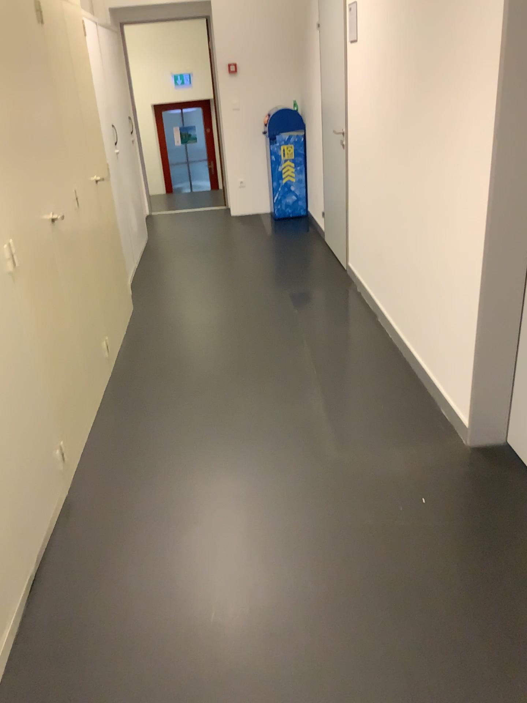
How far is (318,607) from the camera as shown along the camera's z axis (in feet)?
5.71

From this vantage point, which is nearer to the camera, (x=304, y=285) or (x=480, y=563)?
(x=480, y=563)

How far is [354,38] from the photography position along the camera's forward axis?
11.8 feet

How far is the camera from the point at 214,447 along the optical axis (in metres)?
2.53

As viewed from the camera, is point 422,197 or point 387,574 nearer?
point 387,574

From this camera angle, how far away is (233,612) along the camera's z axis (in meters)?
1.74

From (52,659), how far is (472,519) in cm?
140

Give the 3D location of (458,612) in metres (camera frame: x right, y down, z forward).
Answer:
(0.57, 0.78, 1.69)

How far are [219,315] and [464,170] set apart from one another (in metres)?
2.06

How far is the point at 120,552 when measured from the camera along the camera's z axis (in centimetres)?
200

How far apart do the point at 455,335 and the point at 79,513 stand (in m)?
1.64

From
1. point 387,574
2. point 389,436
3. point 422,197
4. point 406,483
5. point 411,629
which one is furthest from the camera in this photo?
point 422,197

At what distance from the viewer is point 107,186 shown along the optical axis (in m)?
3.58

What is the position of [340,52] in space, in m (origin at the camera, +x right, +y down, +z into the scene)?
(0.59, -2.21, 4.44)

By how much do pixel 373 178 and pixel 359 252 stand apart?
0.64m

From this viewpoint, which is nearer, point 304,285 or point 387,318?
point 387,318

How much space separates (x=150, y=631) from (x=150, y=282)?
3240 mm

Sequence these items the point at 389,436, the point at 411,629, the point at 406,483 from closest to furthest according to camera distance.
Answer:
the point at 411,629 → the point at 406,483 → the point at 389,436

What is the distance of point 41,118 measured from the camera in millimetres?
2340

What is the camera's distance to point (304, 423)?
2656 mm

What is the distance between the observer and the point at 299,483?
2268 millimetres

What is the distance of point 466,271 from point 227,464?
1213 millimetres

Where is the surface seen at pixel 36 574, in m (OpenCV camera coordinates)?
(-0.74, 0.75, 1.92)
